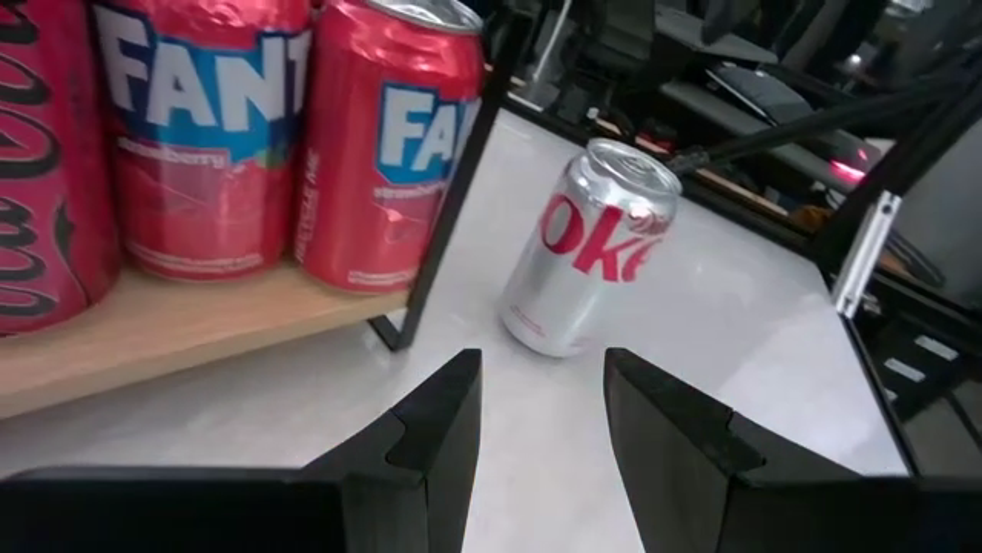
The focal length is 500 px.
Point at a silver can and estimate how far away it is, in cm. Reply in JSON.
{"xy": [608, 214], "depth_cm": 25.1}
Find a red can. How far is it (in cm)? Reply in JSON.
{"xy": [396, 68], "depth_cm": 16.4}
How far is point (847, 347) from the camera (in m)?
0.480
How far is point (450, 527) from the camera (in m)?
0.071
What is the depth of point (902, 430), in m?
0.393
